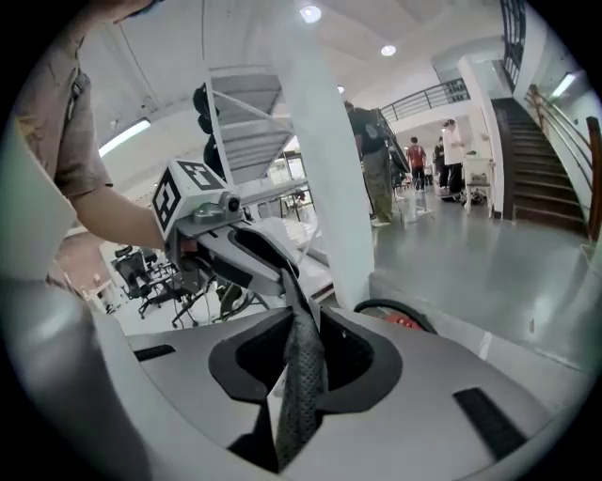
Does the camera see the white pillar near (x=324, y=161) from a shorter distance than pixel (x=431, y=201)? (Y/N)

Y

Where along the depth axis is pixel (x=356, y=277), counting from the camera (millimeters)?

Depth: 898 mm.

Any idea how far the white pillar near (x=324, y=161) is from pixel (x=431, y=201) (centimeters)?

Close to 286.1 cm.

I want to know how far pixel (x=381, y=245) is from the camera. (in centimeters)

Looks like 126.6 cm.

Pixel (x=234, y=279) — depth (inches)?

It's about 5.0 in away.

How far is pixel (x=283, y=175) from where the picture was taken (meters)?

5.700 m or so.

